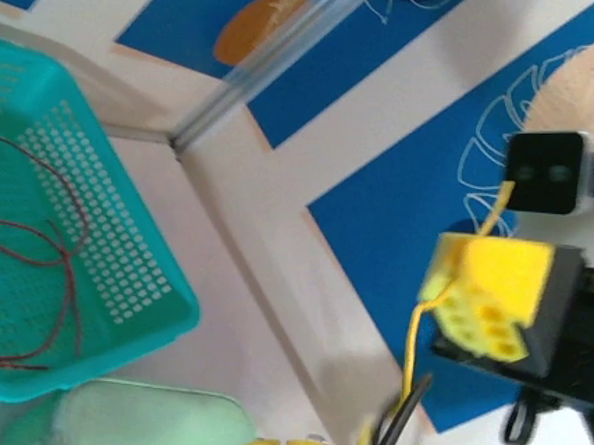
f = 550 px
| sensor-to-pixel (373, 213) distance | 867 millimetres |
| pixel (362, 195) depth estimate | 874 millimetres |
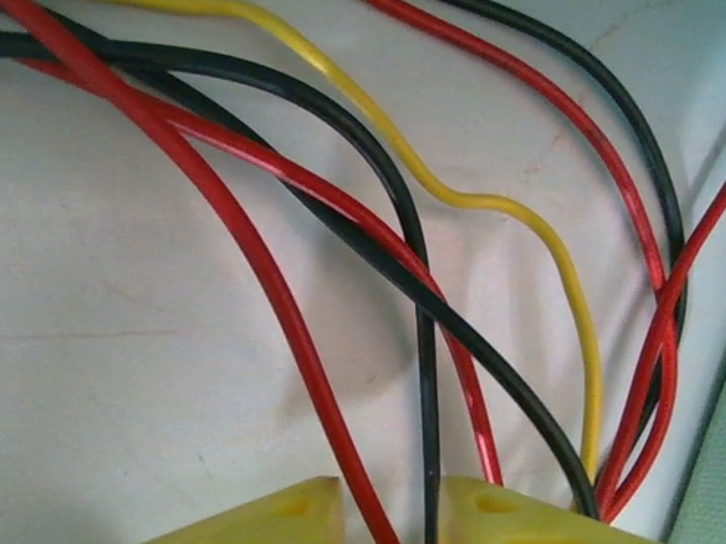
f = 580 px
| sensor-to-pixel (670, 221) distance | 131 millimetres |
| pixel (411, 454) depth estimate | 108 millimetres |
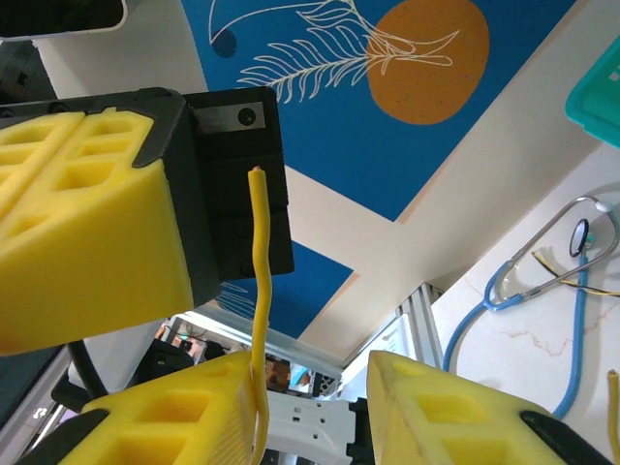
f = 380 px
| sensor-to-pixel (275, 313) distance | 788 millimetres |
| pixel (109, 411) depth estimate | 64 millimetres |
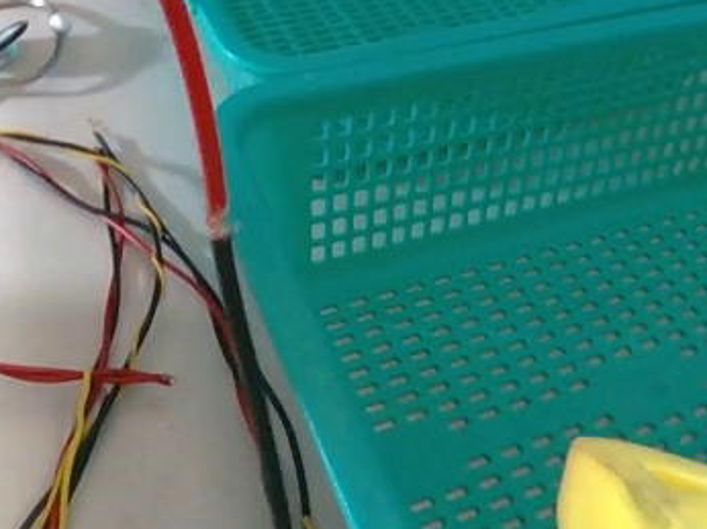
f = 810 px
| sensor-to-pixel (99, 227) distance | 404 millimetres |
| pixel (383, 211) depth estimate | 389 millimetres |
